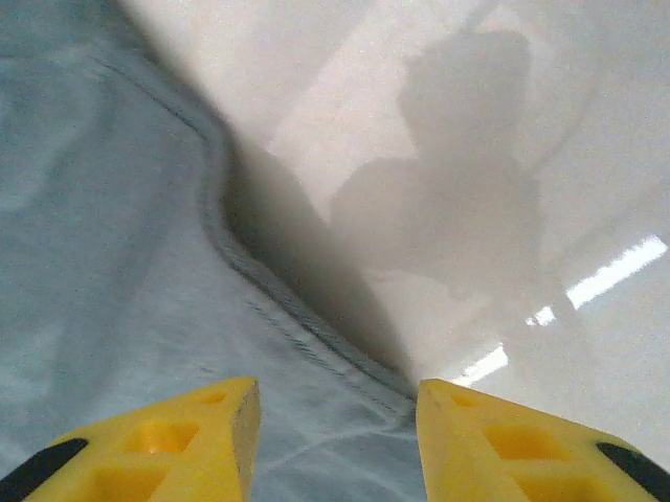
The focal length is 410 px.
[request] How far does the camera sit from the spot at pixel (37, 374) in centimeters? Reply in plain English.
[reply] Its depth is about 18.0 cm.
[request] Estimate how far from the lens the spot at pixel (433, 322) is. Report lengths in centimeters. Reply in plain English.
[reply] It's about 12.8 cm away.
[request] How far is the spot at pixel (652, 261) from me, looking through this camera in centimeters? Reply in plain English.
[reply] The spot at pixel (652, 261) sits about 10.6 cm away.
[request] Please tell me the depth of the spot at pixel (274, 294) as seen from the camera. Report lengths in centimeters. Reply in plain English.
[reply] Roughly 12.5 cm from the viewpoint.
[request] When you look at this picture and think about how far things are from the camera, which would you say is nearer, the spot at pixel (121, 388) or the spot at pixel (209, 81)? Reply in plain English.
[reply] the spot at pixel (209, 81)
[request] What's the depth of the spot at pixel (85, 26) in this frame in centimeters? Reply in plain English.
[reply] It's 12.0 cm away.
[request] How distant is the spot at pixel (85, 26) from the spot at pixel (209, 81) in centimeters? Reply in plain English.
[reply] It's about 4.0 cm.
